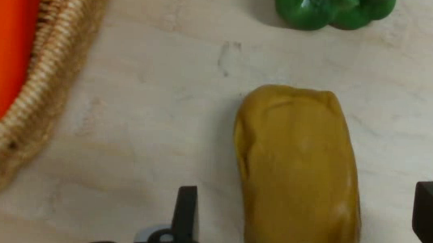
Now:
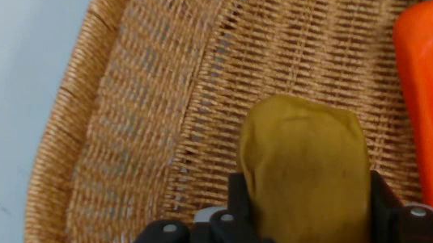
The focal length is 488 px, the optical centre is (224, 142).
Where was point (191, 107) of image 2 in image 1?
out of view
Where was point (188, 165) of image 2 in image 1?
out of view
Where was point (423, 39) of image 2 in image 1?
out of view
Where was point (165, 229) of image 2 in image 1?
on the gripper
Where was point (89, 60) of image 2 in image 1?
out of view
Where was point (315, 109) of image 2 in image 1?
moved
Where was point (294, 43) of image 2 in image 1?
out of view
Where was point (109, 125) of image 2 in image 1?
out of view
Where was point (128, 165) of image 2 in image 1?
out of view
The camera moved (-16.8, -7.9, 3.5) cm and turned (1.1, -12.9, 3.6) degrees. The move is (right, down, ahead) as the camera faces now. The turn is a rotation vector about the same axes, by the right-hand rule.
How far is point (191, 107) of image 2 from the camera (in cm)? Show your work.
Same point in image 1: out of view, so can't triangulate
Depth by eye ≈ 30.5 cm
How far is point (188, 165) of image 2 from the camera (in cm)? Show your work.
Same point in image 1: out of view, so can't triangulate
Depth by eye ≈ 29.4 cm
